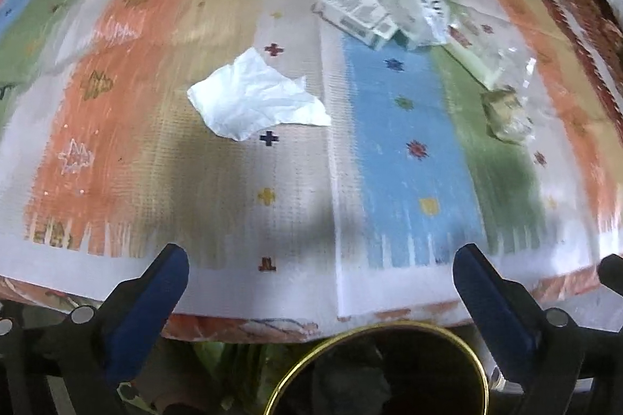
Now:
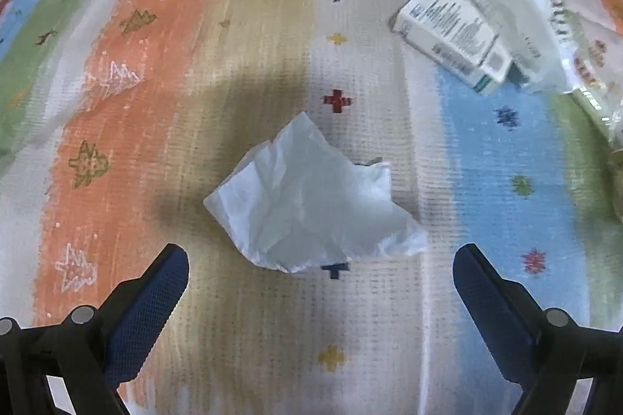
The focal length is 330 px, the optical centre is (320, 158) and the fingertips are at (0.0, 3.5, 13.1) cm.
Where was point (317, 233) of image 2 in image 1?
[258, 115]
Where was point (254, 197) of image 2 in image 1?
[218, 93]
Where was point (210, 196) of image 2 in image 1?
[188, 93]
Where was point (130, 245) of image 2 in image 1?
[124, 134]
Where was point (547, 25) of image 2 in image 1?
out of view
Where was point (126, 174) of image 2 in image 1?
[126, 90]
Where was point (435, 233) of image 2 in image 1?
[337, 123]
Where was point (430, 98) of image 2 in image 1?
[337, 50]
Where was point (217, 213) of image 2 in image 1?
[194, 100]
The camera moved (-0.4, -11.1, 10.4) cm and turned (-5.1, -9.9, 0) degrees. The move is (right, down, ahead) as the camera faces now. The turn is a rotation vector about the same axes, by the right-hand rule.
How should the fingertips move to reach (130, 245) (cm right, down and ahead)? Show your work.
Same point in image 1: (124, 134)
Lens distortion: too large to triangulate
Depth ≈ 19.3 cm
Right of the camera ≈ -13.0 cm
Down from the camera ≈ 6.0 cm
Offset = (right, down, depth) - fingertips = (-13.0, 6.0, 19.3) - (0.0, 3.5, 13.1) = (-13.0, 2.5, 6.2) cm
If I closed now, would that point be between the fingertips? no
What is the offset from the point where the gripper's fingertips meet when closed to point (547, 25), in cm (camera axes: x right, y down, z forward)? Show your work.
Same point in image 1: out of view, so can't triangulate
Depth ≈ 18.1 cm
Right of the camera ≈ 16.3 cm
Down from the camera ≈ -9.5 cm
Offset = (right, down, depth) - fingertips = (16.3, -9.5, 18.1) - (0.0, 3.5, 13.1) = (16.3, -13.0, 5.0) cm
If I closed now, would that point be between the fingertips? no
